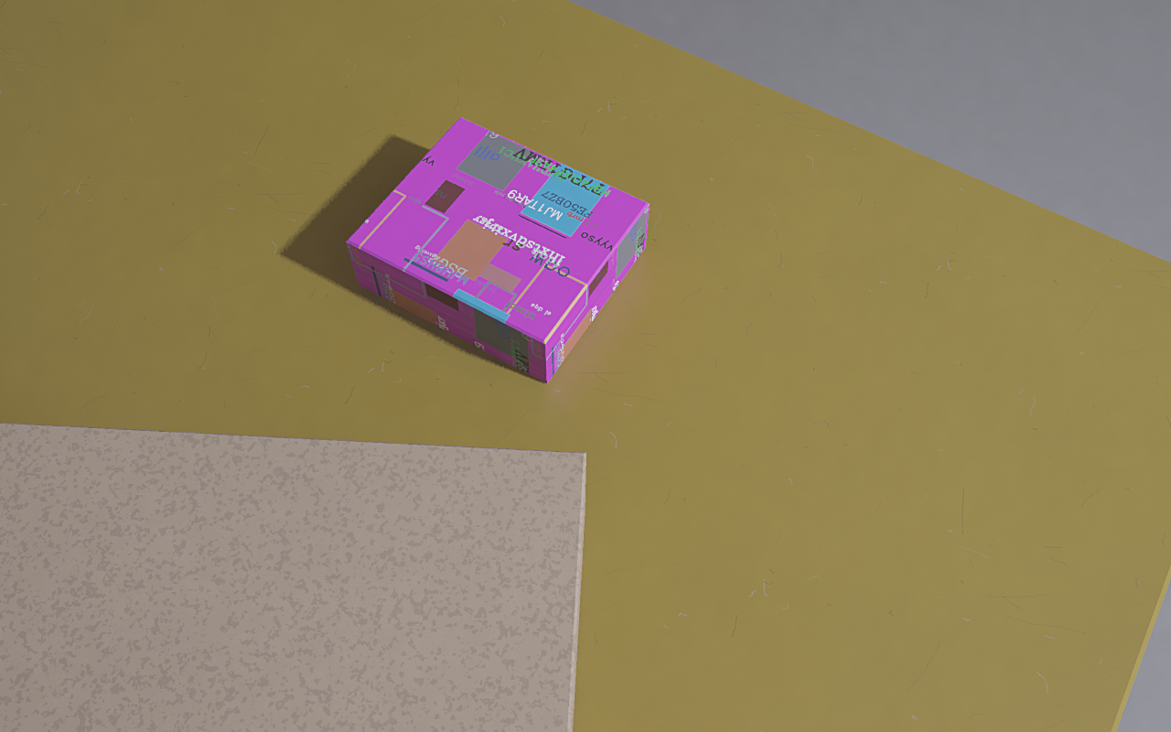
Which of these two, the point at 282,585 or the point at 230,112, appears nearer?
the point at 282,585

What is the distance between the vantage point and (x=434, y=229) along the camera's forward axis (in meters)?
0.39

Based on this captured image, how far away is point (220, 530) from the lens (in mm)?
307

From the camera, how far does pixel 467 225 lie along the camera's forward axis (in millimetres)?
390

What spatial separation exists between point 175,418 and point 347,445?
9.3cm

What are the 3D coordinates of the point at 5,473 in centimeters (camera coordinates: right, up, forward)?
(-17.4, -3.2, 31.6)

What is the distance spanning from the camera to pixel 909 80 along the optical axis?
156.0 centimetres

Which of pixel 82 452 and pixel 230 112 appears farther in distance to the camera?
pixel 230 112

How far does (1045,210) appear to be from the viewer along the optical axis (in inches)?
17.06

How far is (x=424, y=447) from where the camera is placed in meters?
0.32

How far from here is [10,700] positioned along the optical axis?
0.28m

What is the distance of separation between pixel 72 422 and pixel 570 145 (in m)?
0.22

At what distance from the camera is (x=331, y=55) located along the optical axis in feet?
1.57

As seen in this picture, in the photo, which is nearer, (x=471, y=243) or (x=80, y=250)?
(x=471, y=243)

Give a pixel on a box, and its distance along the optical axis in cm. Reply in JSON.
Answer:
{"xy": [500, 247], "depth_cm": 38.5}

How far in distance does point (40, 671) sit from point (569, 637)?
0.14m

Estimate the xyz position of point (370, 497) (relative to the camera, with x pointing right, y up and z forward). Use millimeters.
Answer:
(-64, -39, 313)

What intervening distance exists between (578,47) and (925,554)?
0.892ft
